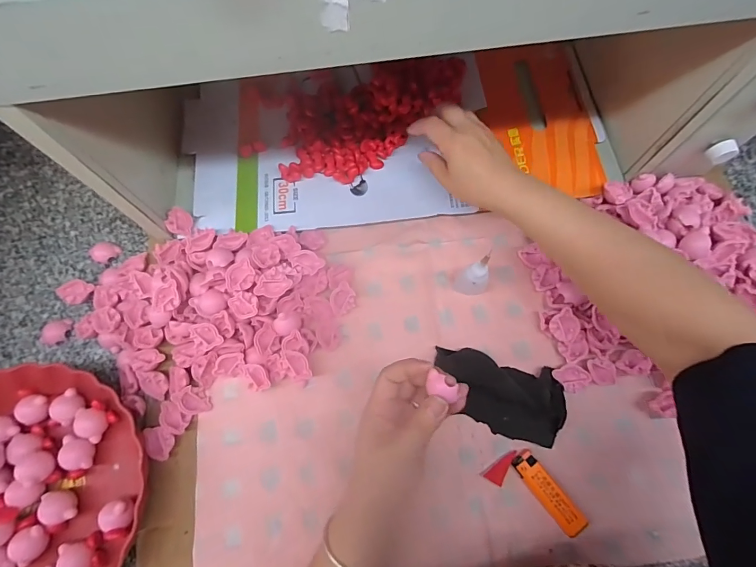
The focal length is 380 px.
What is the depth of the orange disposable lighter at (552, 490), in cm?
36.1
